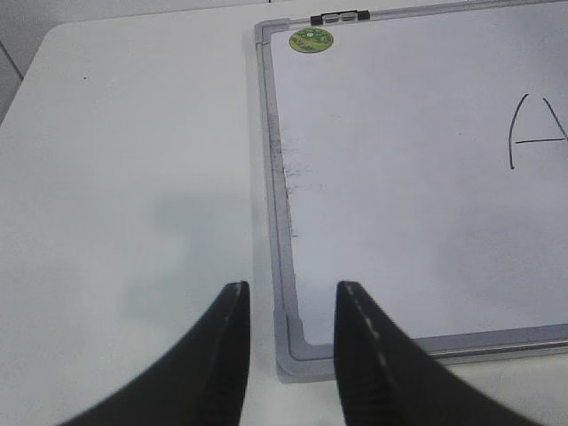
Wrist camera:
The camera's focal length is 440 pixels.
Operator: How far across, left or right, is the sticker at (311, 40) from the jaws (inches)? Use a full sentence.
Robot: In the left-right direction, the sticker at (311, 40) is displaced from the claw by 1.0 in right.
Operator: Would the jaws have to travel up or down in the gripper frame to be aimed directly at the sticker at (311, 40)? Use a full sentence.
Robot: To aim directly at the sticker at (311, 40), the end effector must shift, in its own frame, up.
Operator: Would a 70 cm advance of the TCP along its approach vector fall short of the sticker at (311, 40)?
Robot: no
